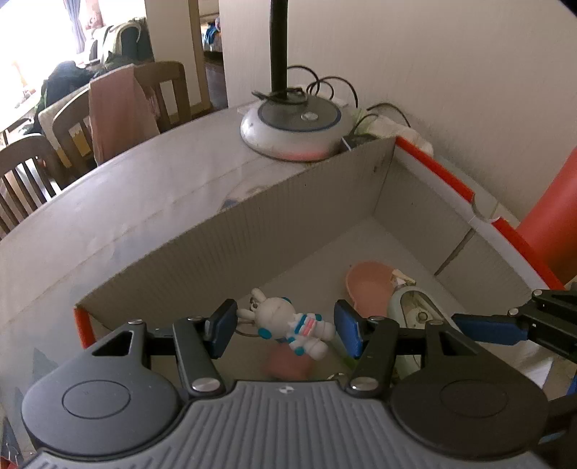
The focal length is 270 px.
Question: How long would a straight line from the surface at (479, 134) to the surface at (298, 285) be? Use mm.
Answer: Straight line: 393 millimetres.

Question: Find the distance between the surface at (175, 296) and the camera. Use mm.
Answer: It's 171 millimetres away.

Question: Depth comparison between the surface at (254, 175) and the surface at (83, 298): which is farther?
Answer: I'd go with the surface at (254, 175).

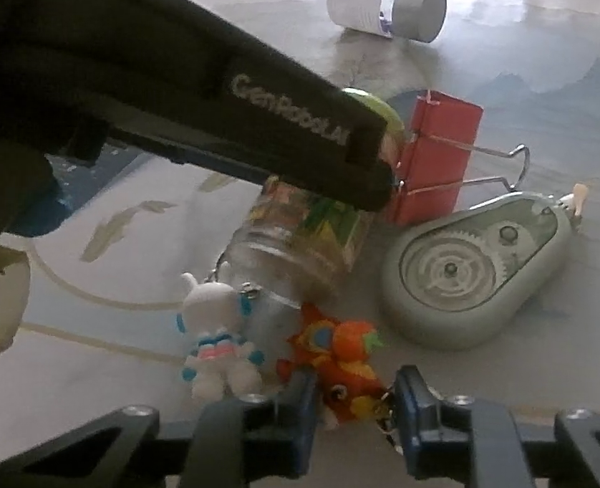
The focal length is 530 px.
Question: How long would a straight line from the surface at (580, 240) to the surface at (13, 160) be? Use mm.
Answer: Straight line: 202 millimetres.

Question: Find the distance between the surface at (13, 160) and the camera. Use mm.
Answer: It's 81 millimetres away.

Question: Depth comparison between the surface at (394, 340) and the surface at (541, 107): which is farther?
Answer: I'd go with the surface at (541, 107).

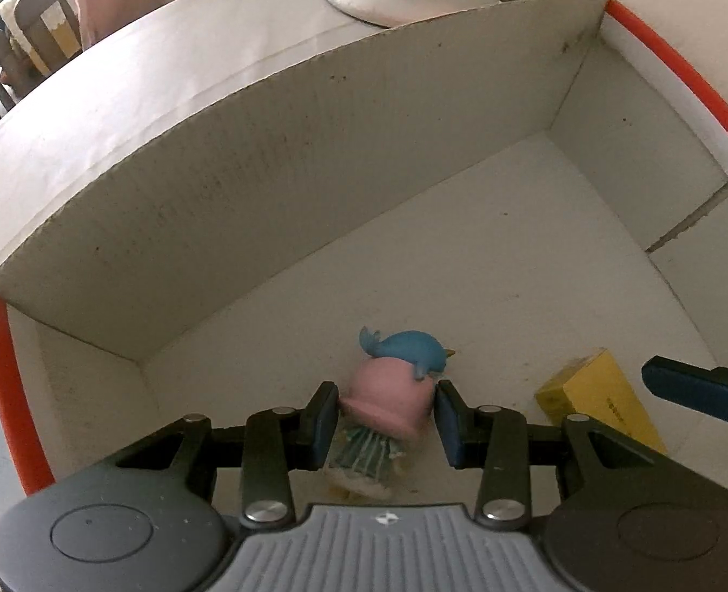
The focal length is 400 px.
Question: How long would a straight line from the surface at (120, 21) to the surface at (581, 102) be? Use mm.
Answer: Straight line: 790 millimetres.

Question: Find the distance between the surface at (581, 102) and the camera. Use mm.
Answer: It's 179 millimetres away.

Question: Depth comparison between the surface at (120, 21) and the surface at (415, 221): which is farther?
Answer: I'd go with the surface at (120, 21).

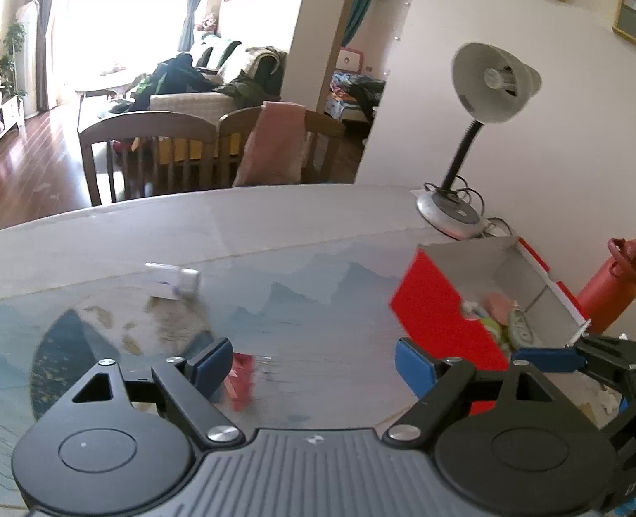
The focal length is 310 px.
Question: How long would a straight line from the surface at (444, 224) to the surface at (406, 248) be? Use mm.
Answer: Straight line: 140 millimetres.

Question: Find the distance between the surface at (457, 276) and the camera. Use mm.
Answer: It's 464 millimetres away.

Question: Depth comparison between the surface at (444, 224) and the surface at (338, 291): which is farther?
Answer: I'd go with the surface at (444, 224).

